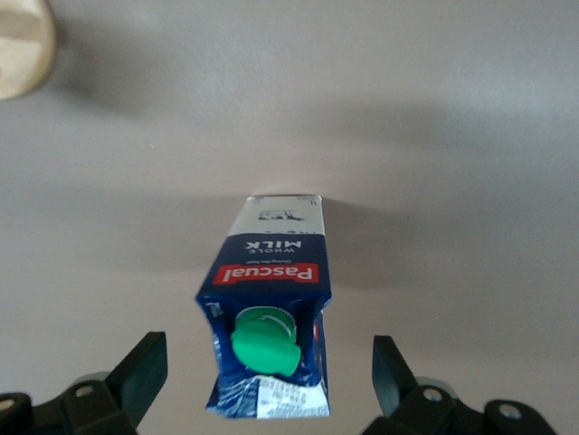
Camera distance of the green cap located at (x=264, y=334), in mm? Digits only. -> 170
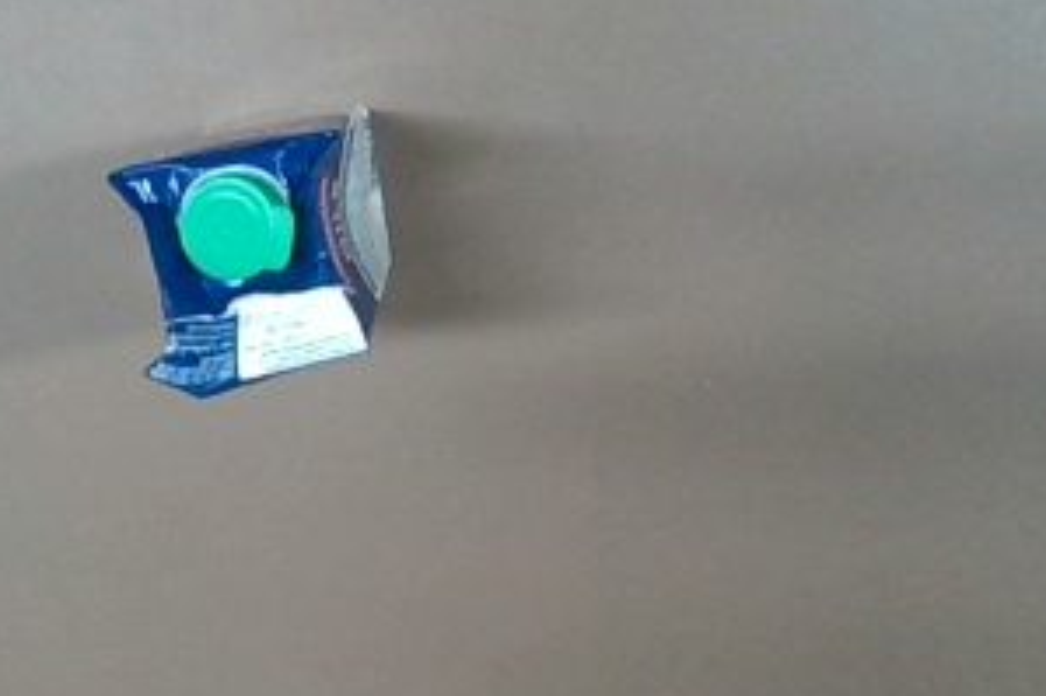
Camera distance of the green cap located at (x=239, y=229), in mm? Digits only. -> 392
